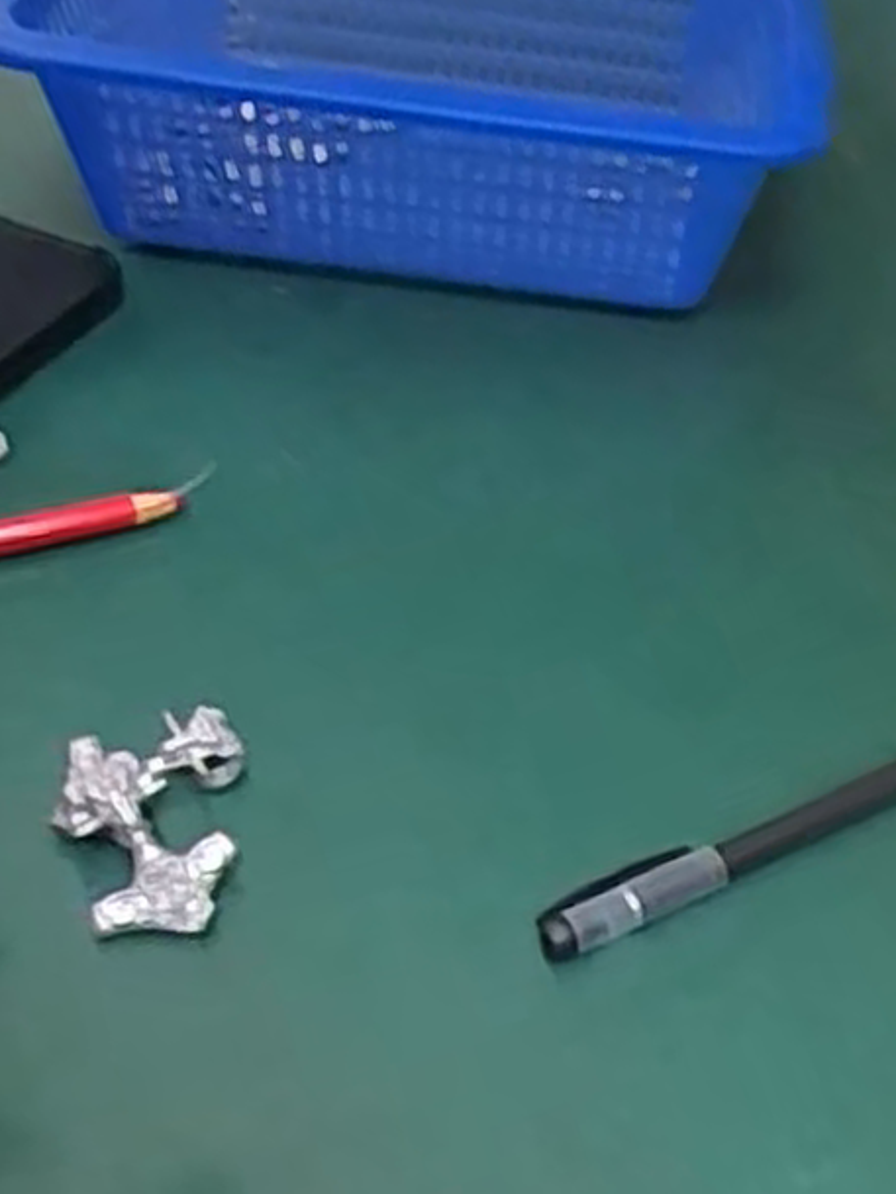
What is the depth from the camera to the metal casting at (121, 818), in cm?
32.4
